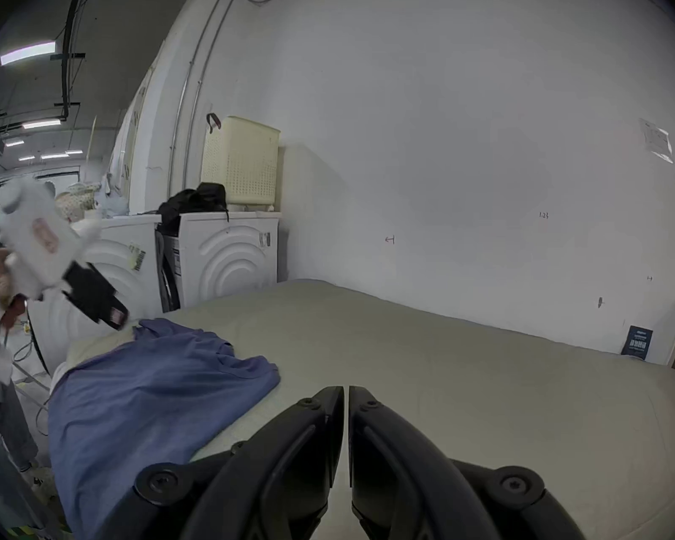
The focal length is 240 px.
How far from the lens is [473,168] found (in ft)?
2.650

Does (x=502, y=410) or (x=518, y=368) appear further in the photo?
(x=518, y=368)

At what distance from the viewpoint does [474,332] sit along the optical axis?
28.62 inches

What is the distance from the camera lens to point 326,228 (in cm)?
124.3

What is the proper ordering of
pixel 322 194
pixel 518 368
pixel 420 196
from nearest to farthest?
pixel 518 368 → pixel 420 196 → pixel 322 194

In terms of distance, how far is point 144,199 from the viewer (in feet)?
4.169

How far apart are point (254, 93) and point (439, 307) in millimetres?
1887

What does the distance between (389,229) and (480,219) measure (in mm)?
400

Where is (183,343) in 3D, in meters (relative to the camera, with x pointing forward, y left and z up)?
(0.513, 0.393, -0.181)

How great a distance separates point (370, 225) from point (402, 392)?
31.99 inches

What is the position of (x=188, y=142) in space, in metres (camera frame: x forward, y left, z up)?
(1.436, 1.124, 0.976)

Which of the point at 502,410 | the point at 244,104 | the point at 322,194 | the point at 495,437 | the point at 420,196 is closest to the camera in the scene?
the point at 495,437

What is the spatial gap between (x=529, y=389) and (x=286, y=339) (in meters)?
0.638

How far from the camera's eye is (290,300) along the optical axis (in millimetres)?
931

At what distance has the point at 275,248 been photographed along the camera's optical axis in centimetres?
128.0

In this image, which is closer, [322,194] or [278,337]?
[278,337]

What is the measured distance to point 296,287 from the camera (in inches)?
43.94

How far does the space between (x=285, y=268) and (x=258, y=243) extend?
12.16 inches

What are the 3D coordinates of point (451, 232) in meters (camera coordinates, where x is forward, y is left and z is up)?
(0.902, -0.463, 0.159)

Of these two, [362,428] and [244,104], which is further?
[244,104]

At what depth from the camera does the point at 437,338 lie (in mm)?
677

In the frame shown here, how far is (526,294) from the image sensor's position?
0.750 m

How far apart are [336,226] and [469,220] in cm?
63.7
